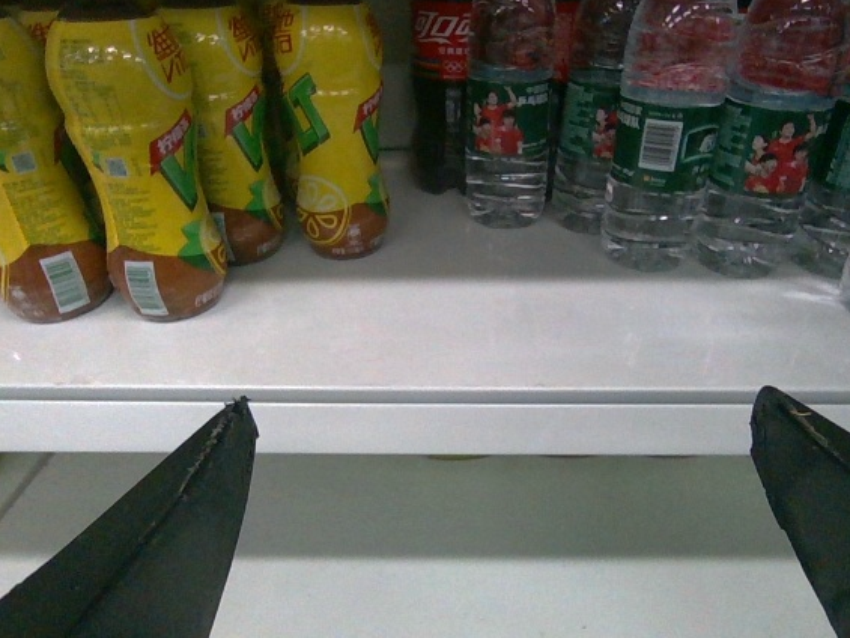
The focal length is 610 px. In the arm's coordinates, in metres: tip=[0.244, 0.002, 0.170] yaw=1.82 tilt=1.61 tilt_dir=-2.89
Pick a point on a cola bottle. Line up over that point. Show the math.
Cola bottle: at (441, 82)
Where the gripper would land: below the picture
Offset right in the picture: about -0.007 m
Offset up in the picture: about 0.425 m
Picture right, in the arm's axes = (cos(yaw), sin(yaw)) = (cos(1.82), sin(1.82)) = (-0.247, 0.969)
Picture up, in the arm's axes = (-sin(yaw), cos(yaw)) = (-0.969, -0.247)
Move = offset right * picture right + offset up * picture up = -0.007 * (-0.247, 0.969) + 0.425 * (-0.969, -0.247) = (-0.410, -0.112) m
New position = tip + move = (0.244, 0.002) + (-0.410, -0.112) = (-0.166, -0.110) m
Distance to move = sqrt((-0.410)^2 + (-0.112)^2) = 0.425 m
Lined up already (within 0.02 m)? 0.425 >= 0.02, so no
